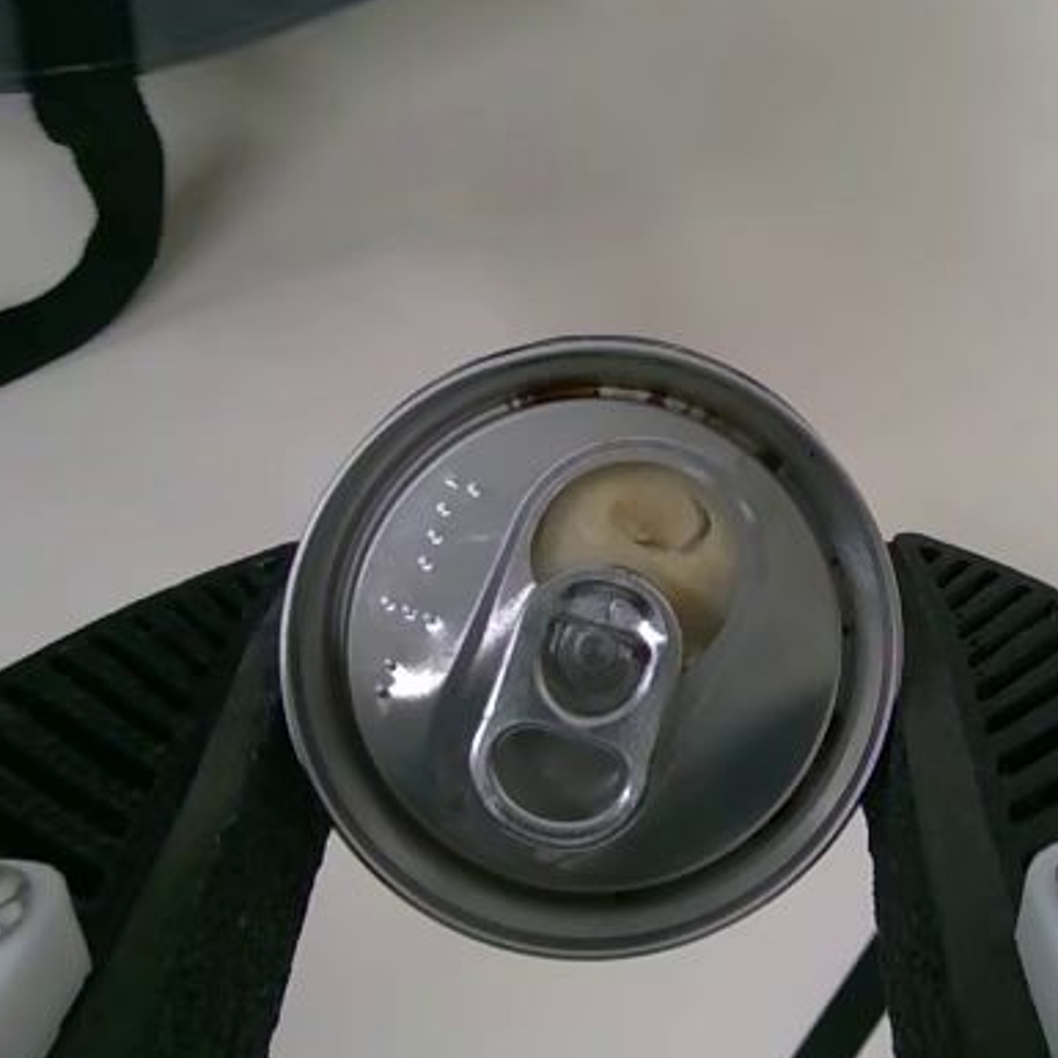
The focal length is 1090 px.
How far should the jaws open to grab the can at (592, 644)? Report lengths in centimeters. Probably around 5.3 centimeters.
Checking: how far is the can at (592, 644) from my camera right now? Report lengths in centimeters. The camera is 9.2 centimeters from the can at (592, 644).
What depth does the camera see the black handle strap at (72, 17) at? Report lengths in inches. About 10.5 inches.
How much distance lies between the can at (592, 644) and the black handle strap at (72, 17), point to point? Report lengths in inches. The distance is about 10.4 inches.
